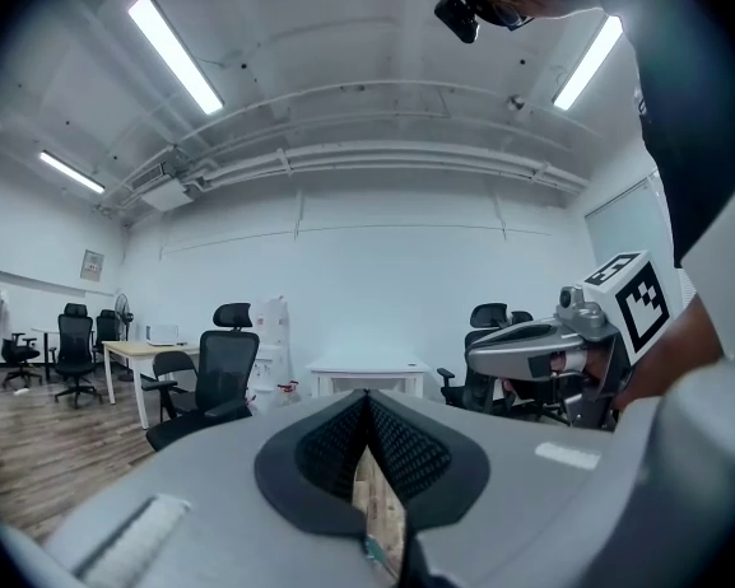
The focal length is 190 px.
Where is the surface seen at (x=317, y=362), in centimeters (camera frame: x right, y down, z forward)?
(-40.0, 55.0, 146.6)

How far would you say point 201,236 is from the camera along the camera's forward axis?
2.128 metres

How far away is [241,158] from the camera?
2.081 metres

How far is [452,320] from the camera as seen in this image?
72.33 inches

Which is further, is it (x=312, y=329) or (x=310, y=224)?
(x=310, y=224)

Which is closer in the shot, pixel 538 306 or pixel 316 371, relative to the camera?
pixel 316 371

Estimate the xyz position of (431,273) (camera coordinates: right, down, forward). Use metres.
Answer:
(0.652, -0.218, 1.920)

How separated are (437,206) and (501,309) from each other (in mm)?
1376

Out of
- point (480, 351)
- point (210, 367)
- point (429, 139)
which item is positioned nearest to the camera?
point (480, 351)

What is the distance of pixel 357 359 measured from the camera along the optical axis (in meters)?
1.587

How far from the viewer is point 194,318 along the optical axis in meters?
1.946

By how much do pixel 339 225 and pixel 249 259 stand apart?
44.56 inches

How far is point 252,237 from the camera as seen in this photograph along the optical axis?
6.814 feet

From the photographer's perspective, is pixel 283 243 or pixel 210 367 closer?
pixel 210 367

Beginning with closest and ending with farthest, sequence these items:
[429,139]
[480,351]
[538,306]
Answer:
[480,351] → [538,306] → [429,139]

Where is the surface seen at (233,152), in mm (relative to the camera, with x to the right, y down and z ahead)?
(-1787, -1951, 1951)

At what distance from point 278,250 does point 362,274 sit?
3.288 feet

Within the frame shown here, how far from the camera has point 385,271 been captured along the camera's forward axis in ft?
6.359

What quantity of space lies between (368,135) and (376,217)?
1.171m

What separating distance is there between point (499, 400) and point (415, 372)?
0.692m

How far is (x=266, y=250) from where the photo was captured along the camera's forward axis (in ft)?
6.691

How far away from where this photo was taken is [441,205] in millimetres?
2051

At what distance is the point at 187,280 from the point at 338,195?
7.550 ft
